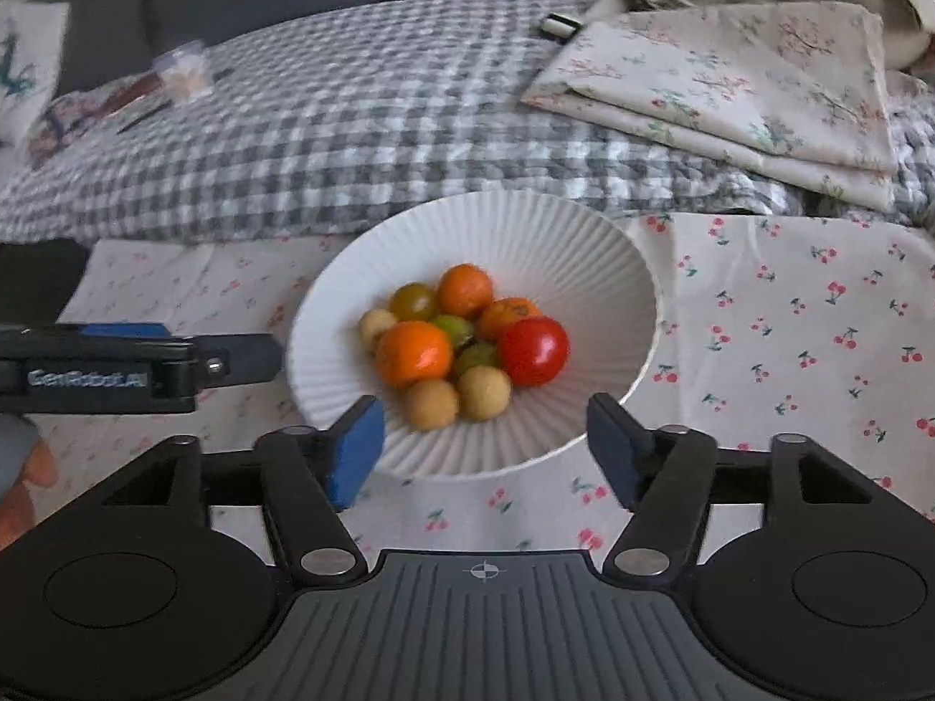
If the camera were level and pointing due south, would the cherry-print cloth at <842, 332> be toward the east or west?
west
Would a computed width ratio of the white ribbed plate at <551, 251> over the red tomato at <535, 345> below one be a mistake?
yes
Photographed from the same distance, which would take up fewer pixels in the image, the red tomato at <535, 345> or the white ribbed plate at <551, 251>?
the red tomato
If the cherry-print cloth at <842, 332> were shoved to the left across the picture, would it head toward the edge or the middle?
the middle
